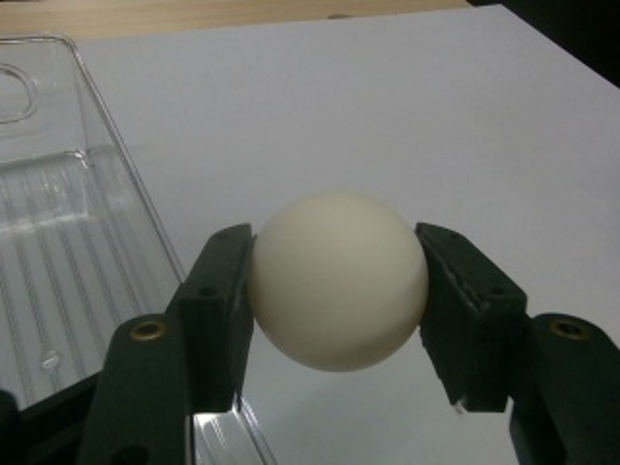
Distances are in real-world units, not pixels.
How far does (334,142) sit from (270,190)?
7.4 centimetres

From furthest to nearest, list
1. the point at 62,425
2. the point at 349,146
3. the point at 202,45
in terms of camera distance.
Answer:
the point at 202,45
the point at 349,146
the point at 62,425

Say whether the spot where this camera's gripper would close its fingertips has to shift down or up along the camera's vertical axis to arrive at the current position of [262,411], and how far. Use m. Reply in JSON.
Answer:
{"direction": "down", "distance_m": 0.074}

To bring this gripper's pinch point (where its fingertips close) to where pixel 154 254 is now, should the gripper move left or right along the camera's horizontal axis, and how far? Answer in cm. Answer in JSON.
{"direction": "left", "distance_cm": 8.8}

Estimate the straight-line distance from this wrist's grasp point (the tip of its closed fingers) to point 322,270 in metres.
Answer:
0.041

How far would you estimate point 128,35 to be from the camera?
328 mm

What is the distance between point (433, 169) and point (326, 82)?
117 millimetres

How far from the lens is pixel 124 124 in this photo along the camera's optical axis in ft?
0.890

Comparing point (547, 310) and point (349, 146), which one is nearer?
point (547, 310)

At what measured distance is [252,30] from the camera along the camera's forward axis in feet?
1.241

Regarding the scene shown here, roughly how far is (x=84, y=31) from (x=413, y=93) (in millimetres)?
289

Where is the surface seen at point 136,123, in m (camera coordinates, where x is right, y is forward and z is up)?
(-0.116, 0.275, 0.073)

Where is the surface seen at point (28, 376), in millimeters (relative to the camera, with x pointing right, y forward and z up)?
(-119, 172, -61)

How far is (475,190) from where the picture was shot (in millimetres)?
323

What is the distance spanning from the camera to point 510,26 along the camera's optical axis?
53.0 centimetres

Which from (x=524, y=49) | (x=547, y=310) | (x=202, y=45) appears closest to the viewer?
(x=547, y=310)

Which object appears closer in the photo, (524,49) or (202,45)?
(202,45)

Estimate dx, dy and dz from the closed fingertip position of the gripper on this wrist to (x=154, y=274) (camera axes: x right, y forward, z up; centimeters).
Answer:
(-8.6, 10.1, -1.4)

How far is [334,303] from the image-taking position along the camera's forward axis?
73 mm

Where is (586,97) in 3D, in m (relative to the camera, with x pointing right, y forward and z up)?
(0.298, 0.464, 0.146)

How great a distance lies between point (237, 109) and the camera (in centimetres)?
30.8

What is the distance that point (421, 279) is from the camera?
0.077 meters

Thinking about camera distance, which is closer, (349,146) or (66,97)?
(66,97)

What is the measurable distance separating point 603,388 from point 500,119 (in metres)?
0.390

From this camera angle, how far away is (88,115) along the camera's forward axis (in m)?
0.219

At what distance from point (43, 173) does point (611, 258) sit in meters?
0.386

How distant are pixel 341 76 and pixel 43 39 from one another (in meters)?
0.239
